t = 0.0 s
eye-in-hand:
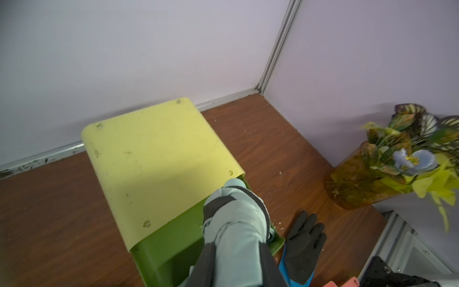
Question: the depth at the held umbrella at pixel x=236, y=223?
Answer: Close to 8.2 cm.

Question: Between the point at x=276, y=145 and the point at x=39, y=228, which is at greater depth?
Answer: the point at x=276, y=145

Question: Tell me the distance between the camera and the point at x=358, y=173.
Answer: Looks like 48.3 cm.

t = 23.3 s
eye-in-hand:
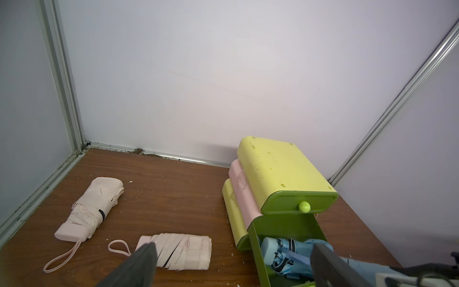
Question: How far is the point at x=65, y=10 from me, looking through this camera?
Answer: It's roughly 39.9 cm from the lens.

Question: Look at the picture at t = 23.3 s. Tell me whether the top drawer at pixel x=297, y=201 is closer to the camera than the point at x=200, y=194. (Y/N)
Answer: Y.

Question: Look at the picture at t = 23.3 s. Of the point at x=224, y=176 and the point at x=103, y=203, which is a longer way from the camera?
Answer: The point at x=224, y=176 is further away.

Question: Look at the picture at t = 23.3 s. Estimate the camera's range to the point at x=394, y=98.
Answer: Approximately 67.7 cm.

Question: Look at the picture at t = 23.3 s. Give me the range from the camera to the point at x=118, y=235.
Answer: 36.6 cm or so.

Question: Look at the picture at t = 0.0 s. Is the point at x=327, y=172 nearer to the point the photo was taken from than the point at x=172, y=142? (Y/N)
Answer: N.

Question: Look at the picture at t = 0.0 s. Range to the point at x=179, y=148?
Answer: I'd say 26.8 cm.

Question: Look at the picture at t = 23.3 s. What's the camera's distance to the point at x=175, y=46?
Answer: Estimated at 46.9 cm.

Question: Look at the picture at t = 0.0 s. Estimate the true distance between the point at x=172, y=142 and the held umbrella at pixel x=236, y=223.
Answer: About 21.8 cm.

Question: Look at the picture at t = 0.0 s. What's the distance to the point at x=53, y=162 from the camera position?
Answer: 43.5 cm, roughly.

